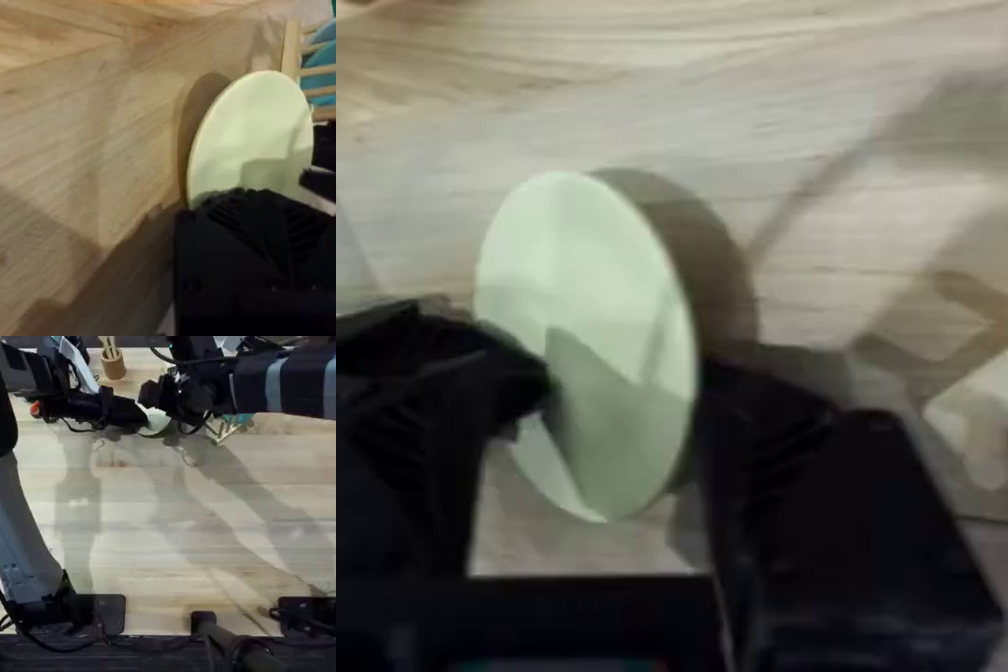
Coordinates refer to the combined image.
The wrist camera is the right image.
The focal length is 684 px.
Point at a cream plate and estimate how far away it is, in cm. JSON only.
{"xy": [594, 346], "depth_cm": 22.1}
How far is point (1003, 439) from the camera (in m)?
0.182
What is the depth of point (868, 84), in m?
0.193
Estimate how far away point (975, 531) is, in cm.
18.8
